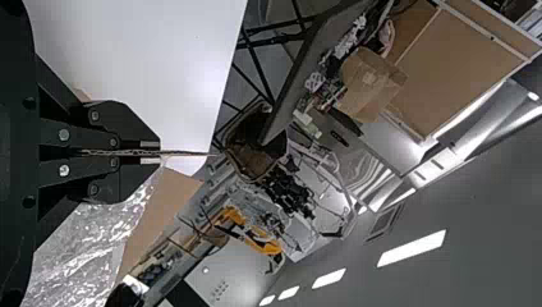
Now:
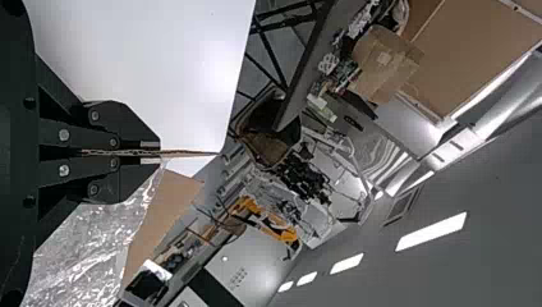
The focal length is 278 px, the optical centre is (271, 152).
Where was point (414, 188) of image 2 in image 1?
[397, 205]
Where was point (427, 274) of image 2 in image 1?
[407, 291]
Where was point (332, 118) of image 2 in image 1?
[317, 134]
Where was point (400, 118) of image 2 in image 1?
[385, 135]
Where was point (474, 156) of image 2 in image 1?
[454, 175]
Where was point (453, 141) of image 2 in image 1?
[434, 160]
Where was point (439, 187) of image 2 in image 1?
[420, 204]
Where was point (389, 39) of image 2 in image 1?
[374, 60]
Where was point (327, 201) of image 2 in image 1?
[311, 215]
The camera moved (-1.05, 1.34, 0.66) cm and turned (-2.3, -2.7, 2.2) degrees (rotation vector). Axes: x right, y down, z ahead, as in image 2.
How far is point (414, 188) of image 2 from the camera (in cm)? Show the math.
Match in image 1: (397, 205)
Lens distortion: small
Without the rotation = (397, 205) rotated by (2.3, 2.7, -2.2) degrees = (414, 189)
Parallax in y = 189 - 188 = 1 px, too small to triangulate
Depth by eye ~ 520.1 cm
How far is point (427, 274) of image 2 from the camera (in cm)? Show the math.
Match in image 1: (407, 291)
Lens distortion: small
Without the rotation = (407, 291) rotated by (2.3, 2.7, -2.2) degrees = (426, 275)
Parallax in x = 426 - 427 = -1 px, too small to triangulate
Depth by eye ~ 311.3 cm
